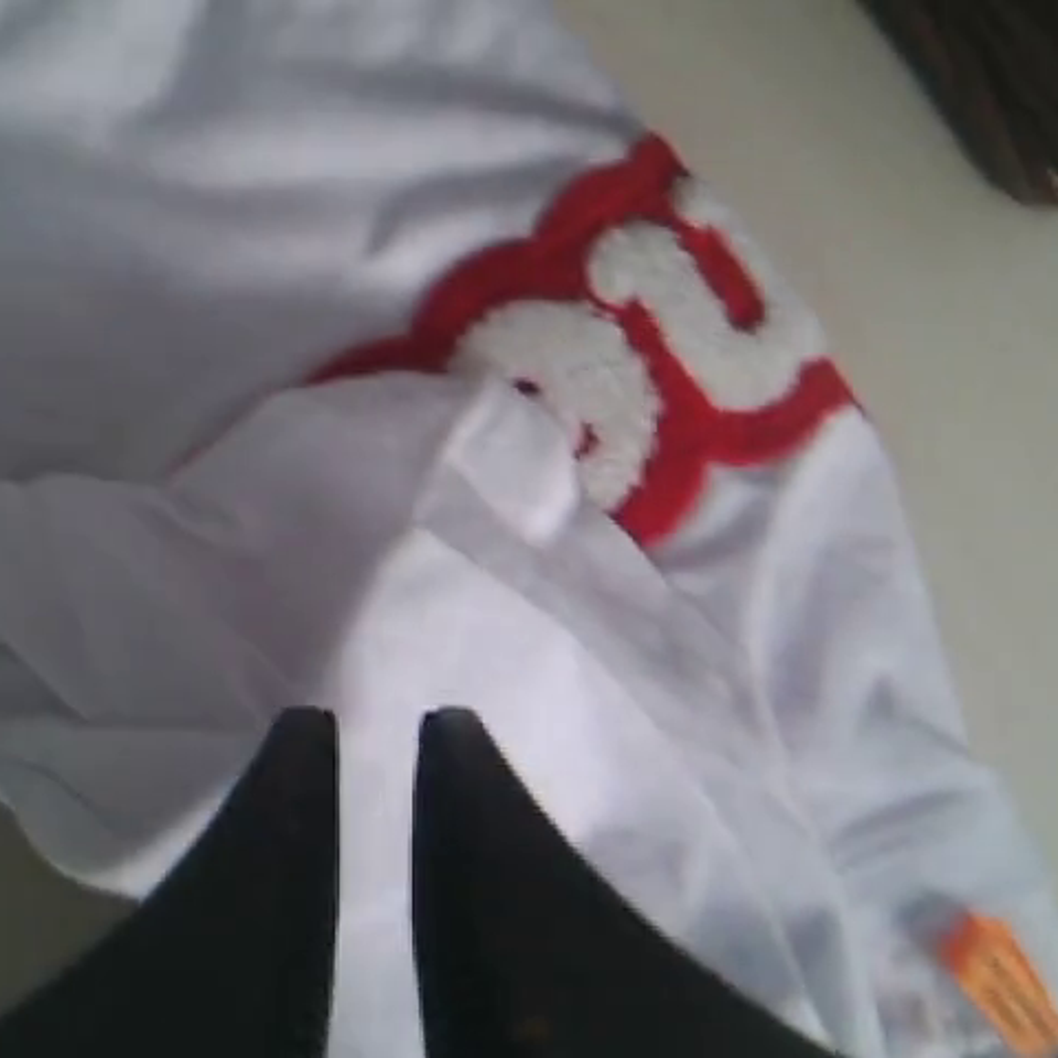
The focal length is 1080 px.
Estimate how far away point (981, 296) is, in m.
0.297
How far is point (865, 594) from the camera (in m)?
0.239
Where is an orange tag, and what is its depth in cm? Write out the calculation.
Location: (995, 970)
Endpoints: (976, 1008), (1033, 966)
Size in pixels = sqrt((1033 - 976)**2 + (1008 - 966)**2) = 71 px
Physical size ~ 1.6 cm
Depth = focal length * physical size / size in pixels = 1080 * 1.6 / 71 = 24.3 cm
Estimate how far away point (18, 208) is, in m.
0.211
